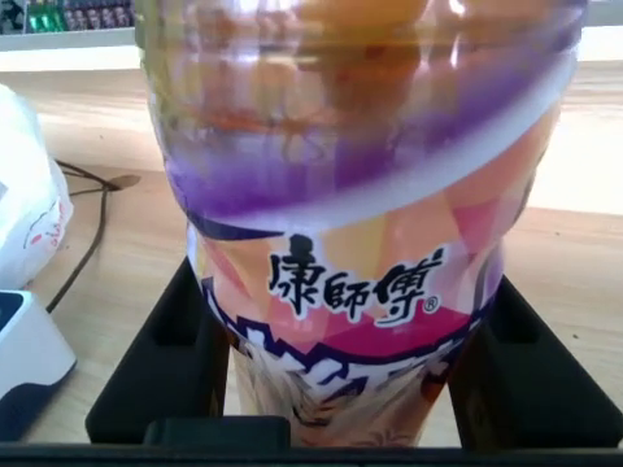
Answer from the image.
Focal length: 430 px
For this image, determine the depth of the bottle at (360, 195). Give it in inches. 2.3 inches
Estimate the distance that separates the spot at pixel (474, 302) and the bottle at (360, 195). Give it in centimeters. 3.5 centimeters
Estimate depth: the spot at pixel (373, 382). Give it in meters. 0.080 meters
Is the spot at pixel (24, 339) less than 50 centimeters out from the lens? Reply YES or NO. YES
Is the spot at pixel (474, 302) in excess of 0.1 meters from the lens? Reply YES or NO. NO
